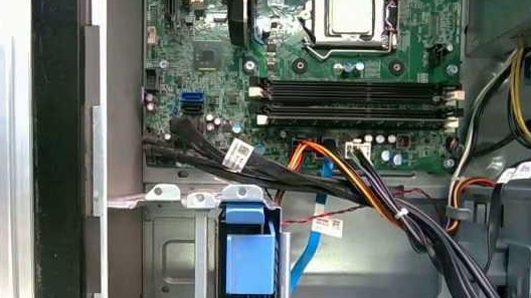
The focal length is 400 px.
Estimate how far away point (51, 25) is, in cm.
15.0
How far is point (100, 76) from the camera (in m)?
0.16
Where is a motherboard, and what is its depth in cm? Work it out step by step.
Position in the image: (278, 50)
Edge pixels: (147, 64), (460, 64)
Size in the image = 460 − 147 = 313 px
Physical size ≈ 24.1 cm
Depth = focal length × physical size / size in the image = 400 × 24.1 / 313 = 30.8 cm
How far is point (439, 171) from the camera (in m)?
0.31
